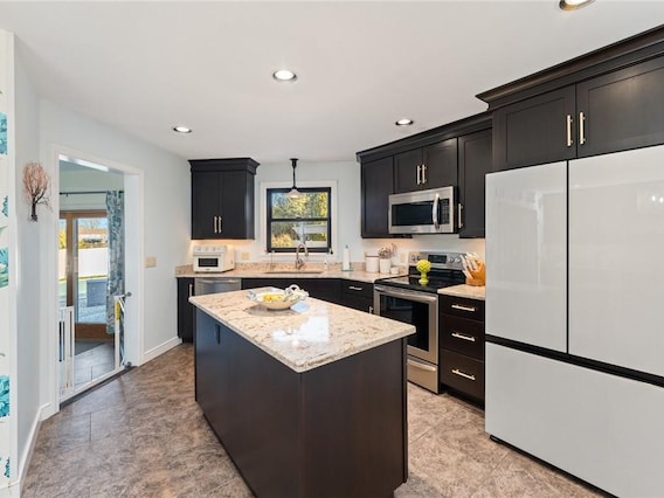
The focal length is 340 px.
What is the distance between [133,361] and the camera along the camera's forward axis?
3672 mm

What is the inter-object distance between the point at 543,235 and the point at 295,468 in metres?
1.84

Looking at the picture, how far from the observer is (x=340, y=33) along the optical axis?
1.72 m

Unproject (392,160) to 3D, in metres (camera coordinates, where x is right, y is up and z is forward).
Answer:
(0.69, 1.01, 3.84)

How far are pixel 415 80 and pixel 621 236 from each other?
59.1 inches

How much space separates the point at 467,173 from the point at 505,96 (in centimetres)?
90

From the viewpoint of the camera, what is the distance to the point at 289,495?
1.43 meters

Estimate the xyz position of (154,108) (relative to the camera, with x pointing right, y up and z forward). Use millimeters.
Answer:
(-1430, 1138, 2744)

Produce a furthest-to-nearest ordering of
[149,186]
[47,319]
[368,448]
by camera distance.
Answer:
[149,186] > [47,319] > [368,448]

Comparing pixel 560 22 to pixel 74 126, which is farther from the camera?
pixel 74 126

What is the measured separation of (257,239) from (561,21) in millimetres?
4063

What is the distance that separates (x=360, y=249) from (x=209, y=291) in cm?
205

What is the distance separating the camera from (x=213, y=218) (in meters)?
4.59

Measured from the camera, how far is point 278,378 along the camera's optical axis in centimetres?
152

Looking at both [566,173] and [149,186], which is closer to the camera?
[566,173]

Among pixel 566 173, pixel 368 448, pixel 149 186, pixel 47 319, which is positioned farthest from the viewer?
pixel 149 186

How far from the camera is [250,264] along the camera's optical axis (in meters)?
4.89

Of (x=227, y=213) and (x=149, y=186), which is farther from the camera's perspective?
(x=227, y=213)

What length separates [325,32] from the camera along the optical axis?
1.71m

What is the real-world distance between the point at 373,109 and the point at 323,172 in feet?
6.72

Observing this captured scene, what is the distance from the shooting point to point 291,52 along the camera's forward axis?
1888 millimetres

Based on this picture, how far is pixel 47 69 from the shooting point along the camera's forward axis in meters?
2.13

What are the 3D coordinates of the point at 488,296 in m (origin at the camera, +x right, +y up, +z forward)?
(1.08, -0.33, 2.33)
